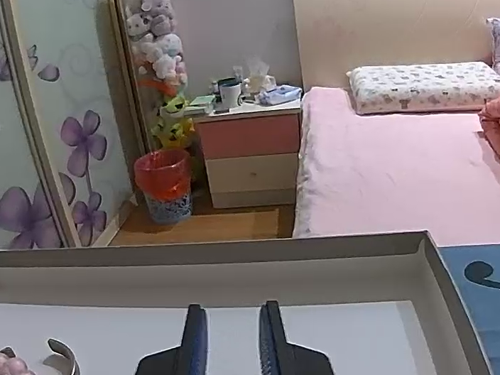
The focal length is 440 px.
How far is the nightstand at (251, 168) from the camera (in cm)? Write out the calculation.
True size ≈ 46.1 cm
Edges: (246, 103), (254, 205)
Size in pixels = √((254 − 246)² + (205 − 103)²) = 102 px
Distance = focal length × true size ÷ size in pixels = 440 × 46.1 ÷ 102 = 198.9 cm
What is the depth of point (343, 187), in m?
1.09
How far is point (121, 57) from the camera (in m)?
2.08
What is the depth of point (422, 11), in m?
1.72
